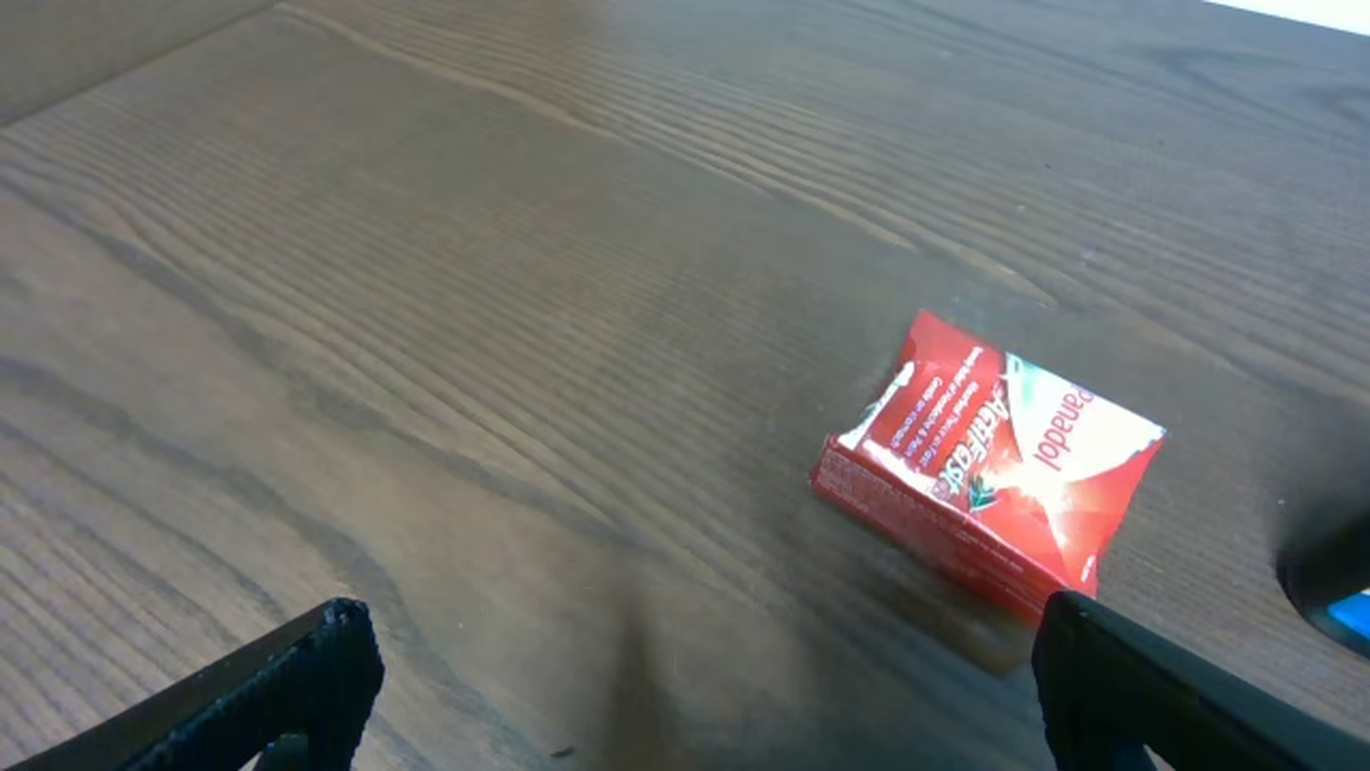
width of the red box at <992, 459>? My estimate is 7.5 centimetres.
